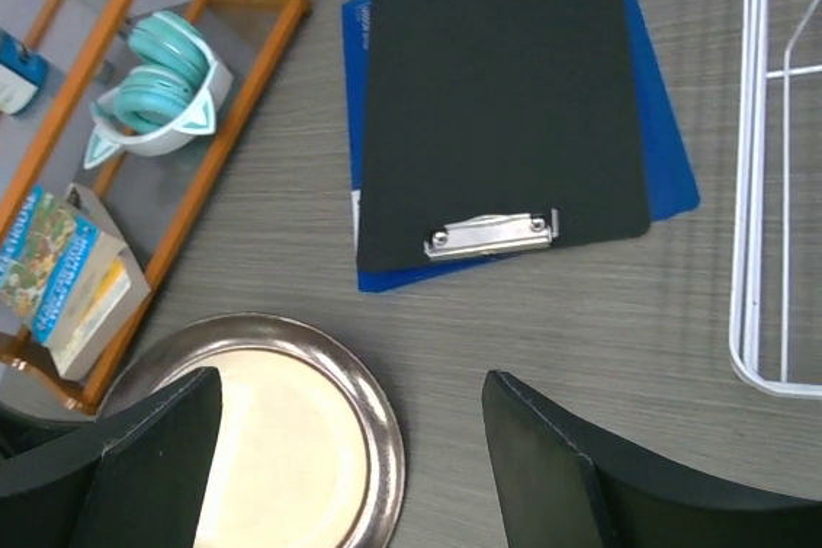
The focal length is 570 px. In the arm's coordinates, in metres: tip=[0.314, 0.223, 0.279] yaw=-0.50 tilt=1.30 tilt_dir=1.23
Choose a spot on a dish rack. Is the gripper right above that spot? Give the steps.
Dish rack: pixel (779, 212)
Where the gripper would land: (560, 480)
Error right in the picture ≈ 0.148 m
Error up in the picture ≈ 0.148 m
Picture right, in the arm's axes = (cos(yaw), sin(yaw)) = (cos(-0.50), sin(-0.50)) = (0.878, -0.479)
Picture up, in the arm's axes = (-sin(yaw), cos(yaw)) = (0.479, 0.878)
Move = error right · picture right + error up · picture up = 0.148 · (0.878, -0.479) + 0.148 · (0.479, 0.878) = (0.201, 0.059) m
Target = tip + move = (0.314, 0.223) + (0.201, 0.059) = (0.515, 0.282) m
Length of the move = √(0.201² + 0.059²) = 0.209 m
Lined up (within 0.02 m)? 0.209 ≥ 0.02, so no
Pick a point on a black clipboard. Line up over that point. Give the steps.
Black clipboard: pixel (504, 111)
Where the gripper would land: (560, 480)
Error right in the picture ≈ -0.004 m
Error up in the picture ≈ 0.278 m
Picture right, in the arm's axes = (cos(yaw), sin(yaw)) = (cos(-0.50), sin(-0.50)) = (0.878, -0.479)
Picture up, in the arm's axes = (-sin(yaw), cos(yaw)) = (0.479, 0.878)
Move = error right · picture right + error up · picture up = -0.004 · (0.878, -0.479) + 0.278 · (0.479, 0.878) = (0.130, 0.246) m
Target = tip + move = (0.314, 0.223) + (0.130, 0.246) = (0.444, 0.469) m
Length of the move = √(0.130² + 0.246²) = 0.278 m
Lined up before the move (within 0.02 m)? 0.278 ≥ 0.02, so no
